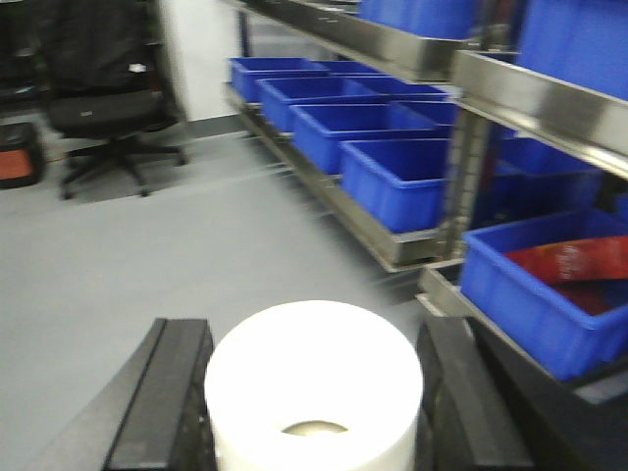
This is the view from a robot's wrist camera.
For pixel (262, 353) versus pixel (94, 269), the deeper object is pixel (94, 269).
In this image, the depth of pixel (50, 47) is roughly 2.1 meters.
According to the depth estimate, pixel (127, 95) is 2.3 meters from the camera.
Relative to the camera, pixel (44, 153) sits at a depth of 2.6 meters.
